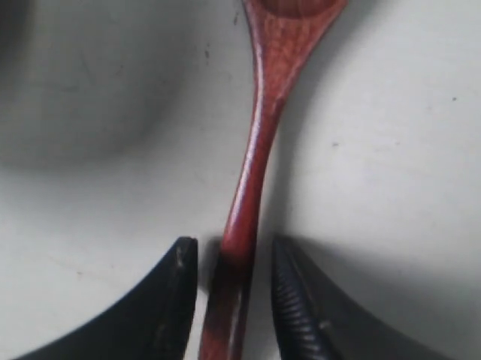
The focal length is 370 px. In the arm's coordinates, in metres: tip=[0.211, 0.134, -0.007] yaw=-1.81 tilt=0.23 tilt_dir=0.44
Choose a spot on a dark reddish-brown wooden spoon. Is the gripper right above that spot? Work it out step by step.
Dark reddish-brown wooden spoon: pixel (288, 28)
Going straight down, the gripper lands at: (237, 262)
Offset right in the picture: about 0.013 m
Offset up in the picture: about 0.072 m
Picture right, in the arm's axes = (cos(yaw), sin(yaw)) = (cos(-1.81), sin(-1.81)) = (-0.237, -0.972)
Picture up, in the arm's axes = (-sin(yaw), cos(yaw)) = (0.972, -0.237)
Move = offset right * picture right + offset up * picture up = 0.013 * (-0.237, -0.972) + 0.072 * (0.972, -0.237) = (0.067, -0.030) m
Target = tip + move = (0.211, 0.134) + (0.067, -0.030) = (0.278, 0.104) m
Distance to move = sqrt(0.067^2 + (-0.030)^2) = 0.073 m
Lined up (within 0.02 m)? 0.073 >= 0.02, so no
